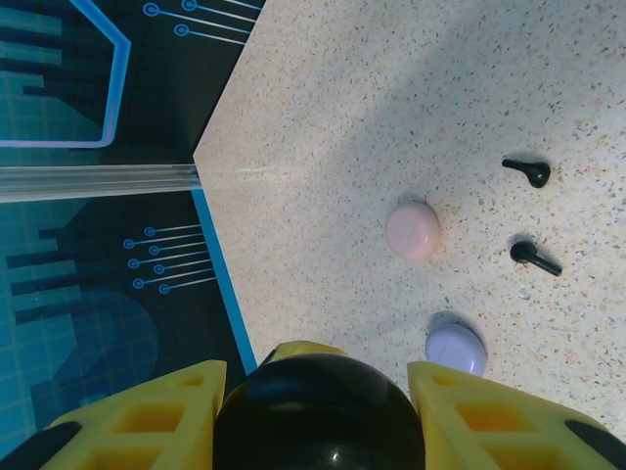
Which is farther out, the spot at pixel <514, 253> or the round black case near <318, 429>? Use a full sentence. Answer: Of the two, the spot at pixel <514, 253> and the round black case near <318, 429>, the farther is the spot at pixel <514, 253>.
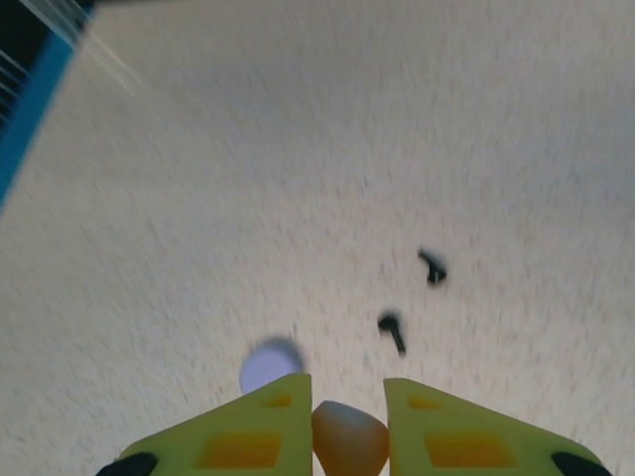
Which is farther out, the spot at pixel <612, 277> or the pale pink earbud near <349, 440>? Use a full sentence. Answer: Of the two, the spot at pixel <612, 277> and the pale pink earbud near <349, 440>, the farther is the spot at pixel <612, 277>.
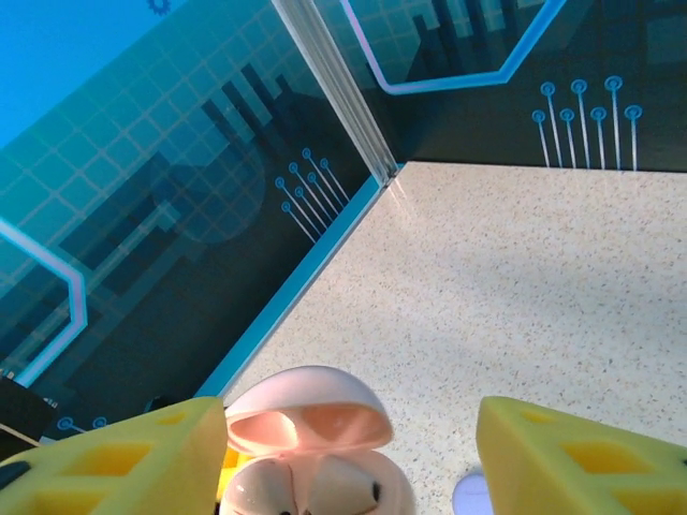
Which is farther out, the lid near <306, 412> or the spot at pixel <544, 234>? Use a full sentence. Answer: Of the two, the lid near <306, 412> and the spot at pixel <544, 234>, the farther is the spot at pixel <544, 234>.
